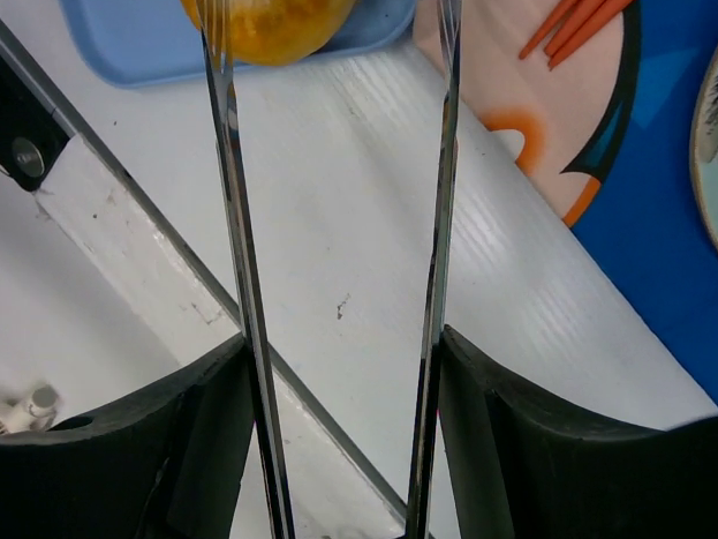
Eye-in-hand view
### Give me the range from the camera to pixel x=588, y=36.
0.189 m.

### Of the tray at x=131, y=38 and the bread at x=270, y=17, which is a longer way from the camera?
The tray.

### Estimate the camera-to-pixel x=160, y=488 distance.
0.072 m.

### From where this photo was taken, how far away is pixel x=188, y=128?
0.288 m.

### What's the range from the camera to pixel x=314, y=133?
0.259 m.

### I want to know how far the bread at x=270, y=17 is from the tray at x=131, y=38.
0.122 m.

